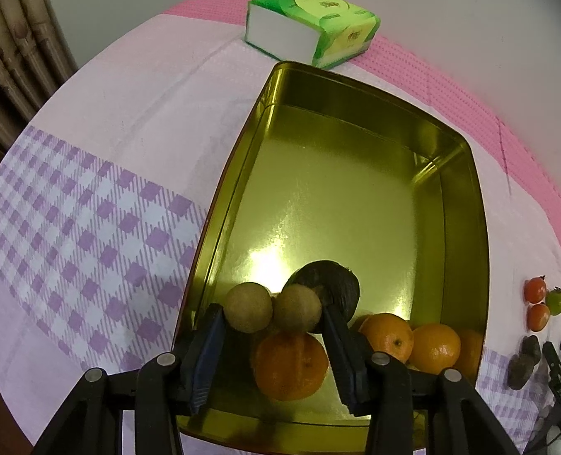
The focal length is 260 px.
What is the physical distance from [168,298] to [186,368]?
3.30 inches

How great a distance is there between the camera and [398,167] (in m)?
0.201

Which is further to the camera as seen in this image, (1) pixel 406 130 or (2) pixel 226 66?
(2) pixel 226 66

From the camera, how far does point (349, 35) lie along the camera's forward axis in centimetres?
20.5

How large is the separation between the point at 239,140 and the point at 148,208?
0.079 metres

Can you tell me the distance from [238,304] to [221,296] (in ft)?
0.150

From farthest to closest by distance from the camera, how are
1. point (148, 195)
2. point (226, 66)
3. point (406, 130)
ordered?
point (226, 66)
point (406, 130)
point (148, 195)

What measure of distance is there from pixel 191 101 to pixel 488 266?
26.4 cm

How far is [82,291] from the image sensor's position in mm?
130

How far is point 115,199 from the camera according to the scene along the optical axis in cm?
15.5

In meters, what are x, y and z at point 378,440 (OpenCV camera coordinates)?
(0.023, 0.048, 0.040)

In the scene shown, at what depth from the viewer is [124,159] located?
166mm

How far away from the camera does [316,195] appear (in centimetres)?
17.8

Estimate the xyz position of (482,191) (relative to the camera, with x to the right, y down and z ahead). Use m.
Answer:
(0.230, -0.046, 0.223)

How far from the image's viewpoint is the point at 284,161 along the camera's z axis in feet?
0.601

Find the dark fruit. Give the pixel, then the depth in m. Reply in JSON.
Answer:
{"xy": [330, 285], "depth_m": 0.130}

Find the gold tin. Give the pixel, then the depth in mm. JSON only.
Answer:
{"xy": [467, 229], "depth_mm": 161}

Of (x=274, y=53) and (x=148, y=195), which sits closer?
(x=148, y=195)

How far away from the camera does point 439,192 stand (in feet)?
0.664
